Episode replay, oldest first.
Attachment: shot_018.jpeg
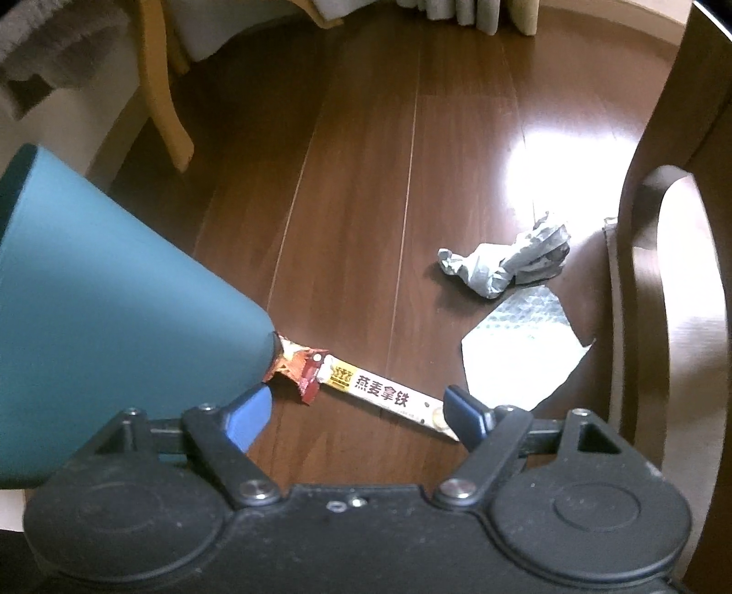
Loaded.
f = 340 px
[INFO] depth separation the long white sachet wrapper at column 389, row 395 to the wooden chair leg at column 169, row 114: 11.0 cm.
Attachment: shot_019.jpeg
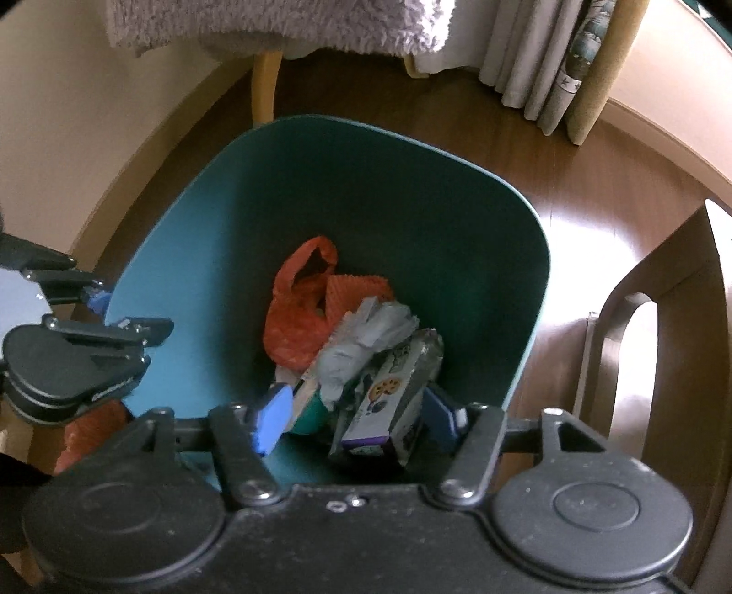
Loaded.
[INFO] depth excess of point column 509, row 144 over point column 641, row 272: 17.3 cm.
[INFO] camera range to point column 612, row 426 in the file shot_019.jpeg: 32.6 cm.
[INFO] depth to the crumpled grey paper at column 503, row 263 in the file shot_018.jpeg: 29.1 cm.
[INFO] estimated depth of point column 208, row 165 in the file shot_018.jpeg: 47.7 cm.
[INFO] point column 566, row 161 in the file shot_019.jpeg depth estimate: 52.6 cm.
